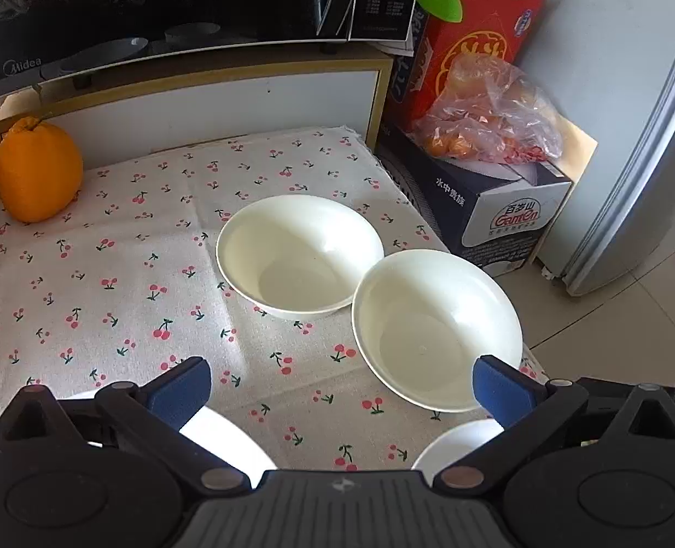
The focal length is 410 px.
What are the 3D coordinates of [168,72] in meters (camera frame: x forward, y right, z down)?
(0.378, -0.186, -0.219)

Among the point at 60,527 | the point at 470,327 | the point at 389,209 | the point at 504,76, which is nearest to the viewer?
the point at 60,527

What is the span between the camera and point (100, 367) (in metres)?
0.240

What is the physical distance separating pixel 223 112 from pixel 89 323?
0.286 m

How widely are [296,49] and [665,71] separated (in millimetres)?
573

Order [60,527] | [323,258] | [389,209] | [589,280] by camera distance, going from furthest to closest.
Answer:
[589,280] > [389,209] > [323,258] > [60,527]

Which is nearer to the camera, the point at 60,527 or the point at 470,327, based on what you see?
the point at 60,527

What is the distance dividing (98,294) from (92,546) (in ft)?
0.935

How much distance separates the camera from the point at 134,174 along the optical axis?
0.379 m

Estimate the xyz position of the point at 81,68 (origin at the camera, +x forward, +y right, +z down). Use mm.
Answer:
(281, -233, -186)

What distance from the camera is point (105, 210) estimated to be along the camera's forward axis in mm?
340

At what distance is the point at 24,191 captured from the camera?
277mm

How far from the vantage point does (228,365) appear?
260 mm

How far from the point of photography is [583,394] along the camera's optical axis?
0.082 m

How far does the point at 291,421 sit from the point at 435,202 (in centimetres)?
50.4

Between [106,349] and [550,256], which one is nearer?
[106,349]

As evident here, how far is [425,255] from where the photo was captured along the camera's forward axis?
279 millimetres

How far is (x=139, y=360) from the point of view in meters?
0.250

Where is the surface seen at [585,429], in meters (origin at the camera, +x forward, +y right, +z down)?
(0.079, 0.059, 0.037)

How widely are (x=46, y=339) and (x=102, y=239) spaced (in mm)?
107

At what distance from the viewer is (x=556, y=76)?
2.038ft

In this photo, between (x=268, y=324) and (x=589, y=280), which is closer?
(x=268, y=324)

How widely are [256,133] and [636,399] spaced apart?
47.6 centimetres
